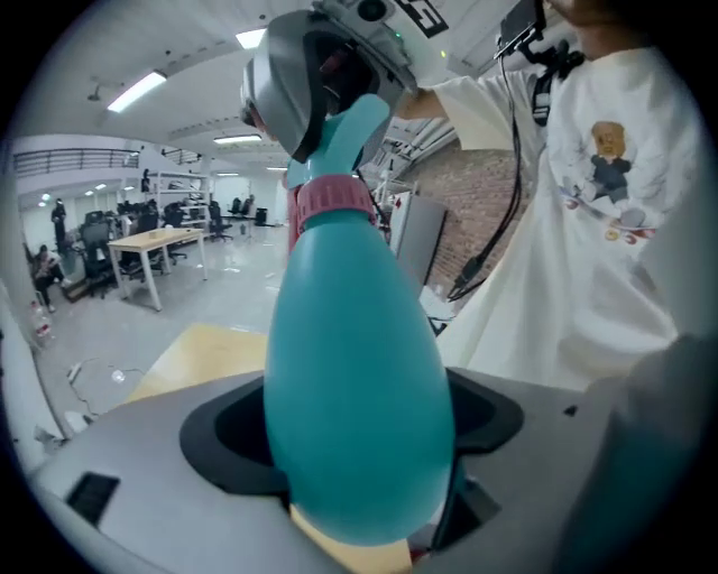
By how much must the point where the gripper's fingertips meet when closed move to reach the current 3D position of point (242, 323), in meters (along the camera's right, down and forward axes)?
(-1.190, 0.321, 1.424)

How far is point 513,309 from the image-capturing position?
15.9 cm

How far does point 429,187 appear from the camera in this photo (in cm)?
245.7

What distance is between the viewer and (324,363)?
61mm

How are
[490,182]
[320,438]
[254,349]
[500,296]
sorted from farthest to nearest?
[490,182] > [254,349] > [500,296] > [320,438]

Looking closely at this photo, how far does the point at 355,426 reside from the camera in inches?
2.03

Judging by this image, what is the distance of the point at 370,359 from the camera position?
0.062 metres

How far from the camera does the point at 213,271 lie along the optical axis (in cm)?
228.4

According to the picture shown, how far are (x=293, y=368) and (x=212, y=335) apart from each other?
1.985ft

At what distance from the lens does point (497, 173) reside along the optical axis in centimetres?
116.3

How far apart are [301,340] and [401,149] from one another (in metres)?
3.968

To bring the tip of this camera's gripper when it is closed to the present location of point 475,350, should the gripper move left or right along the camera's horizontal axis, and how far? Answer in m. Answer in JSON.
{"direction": "right", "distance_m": 0.153}

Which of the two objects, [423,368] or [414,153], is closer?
[423,368]

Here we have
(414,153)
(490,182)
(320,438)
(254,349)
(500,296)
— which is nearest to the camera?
(320,438)

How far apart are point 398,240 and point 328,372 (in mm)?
2163

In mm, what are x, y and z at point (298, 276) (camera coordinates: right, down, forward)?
(-29, -5, 80)

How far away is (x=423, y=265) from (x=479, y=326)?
7.290 feet

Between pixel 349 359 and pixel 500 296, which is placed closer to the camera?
pixel 349 359

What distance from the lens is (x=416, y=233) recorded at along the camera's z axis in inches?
80.87

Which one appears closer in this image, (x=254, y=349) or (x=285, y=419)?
(x=285, y=419)

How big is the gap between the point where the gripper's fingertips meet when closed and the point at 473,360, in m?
0.175

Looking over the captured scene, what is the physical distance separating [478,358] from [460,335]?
56 mm

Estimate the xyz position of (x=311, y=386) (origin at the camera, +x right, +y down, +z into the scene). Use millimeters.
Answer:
(-18, 38, 59)

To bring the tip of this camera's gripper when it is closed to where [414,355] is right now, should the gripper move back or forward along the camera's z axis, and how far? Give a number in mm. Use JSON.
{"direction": "back", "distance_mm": 44}

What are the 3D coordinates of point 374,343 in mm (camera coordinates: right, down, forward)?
(6, 22, 64)

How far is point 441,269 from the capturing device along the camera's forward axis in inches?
81.05

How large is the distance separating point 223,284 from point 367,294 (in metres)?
2.764
